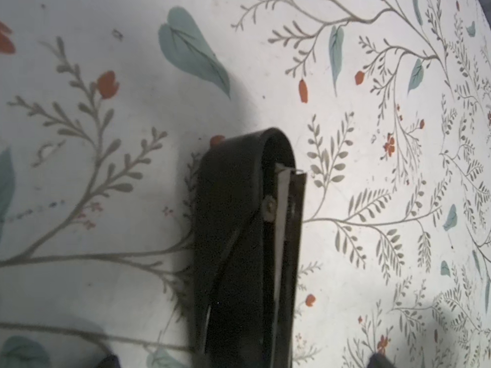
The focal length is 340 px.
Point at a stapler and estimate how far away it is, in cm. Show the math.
Pixel: (245, 246)
Endpoints: (193, 302), (294, 306)
Span in pixels = sqrt((294 - 193)^2 + (306 - 302)^2) = 101 px
True span: about 3.3 cm
Distance from the camera = focal length * true span / span in pixels = 340 * 3.3 / 101 = 11.1 cm
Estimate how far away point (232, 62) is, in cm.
12.6
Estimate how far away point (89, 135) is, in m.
0.093
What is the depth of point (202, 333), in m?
0.109
